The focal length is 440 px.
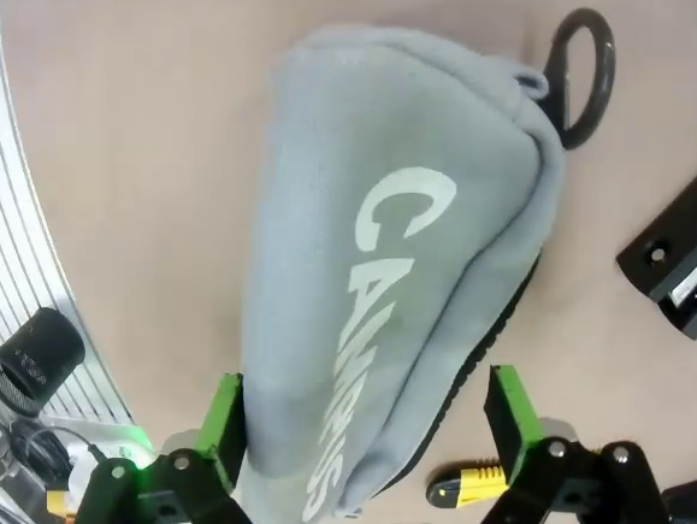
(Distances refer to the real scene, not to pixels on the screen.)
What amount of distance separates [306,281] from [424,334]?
7.3 centimetres

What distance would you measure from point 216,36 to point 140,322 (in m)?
0.146

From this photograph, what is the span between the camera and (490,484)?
0.227m

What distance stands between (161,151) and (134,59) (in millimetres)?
42

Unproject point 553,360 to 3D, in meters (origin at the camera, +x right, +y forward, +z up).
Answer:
(0.100, 0.192, -0.048)

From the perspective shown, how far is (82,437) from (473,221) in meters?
0.546

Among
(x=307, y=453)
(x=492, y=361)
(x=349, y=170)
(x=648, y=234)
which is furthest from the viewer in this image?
(x=492, y=361)

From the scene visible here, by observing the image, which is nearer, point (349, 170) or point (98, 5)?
point (349, 170)

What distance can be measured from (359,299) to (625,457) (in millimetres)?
82

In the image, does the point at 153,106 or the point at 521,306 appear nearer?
the point at 153,106

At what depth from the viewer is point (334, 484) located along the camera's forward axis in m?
0.181

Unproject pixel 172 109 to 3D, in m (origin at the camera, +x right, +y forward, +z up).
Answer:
(-0.072, 0.160, 0.063)

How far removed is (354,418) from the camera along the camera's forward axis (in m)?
0.164

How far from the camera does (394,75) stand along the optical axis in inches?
3.22

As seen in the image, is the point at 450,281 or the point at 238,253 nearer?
the point at 450,281

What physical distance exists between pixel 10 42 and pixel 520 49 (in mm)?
234

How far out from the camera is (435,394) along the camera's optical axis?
17.4cm

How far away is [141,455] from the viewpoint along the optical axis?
0.442m

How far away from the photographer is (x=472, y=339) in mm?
160

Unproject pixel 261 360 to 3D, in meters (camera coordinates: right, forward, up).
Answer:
(-0.023, 0.113, -0.027)

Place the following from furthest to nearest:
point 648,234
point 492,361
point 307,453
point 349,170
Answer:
point 492,361 > point 648,234 > point 307,453 > point 349,170

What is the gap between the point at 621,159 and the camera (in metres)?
0.148

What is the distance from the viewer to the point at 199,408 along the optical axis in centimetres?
23.0
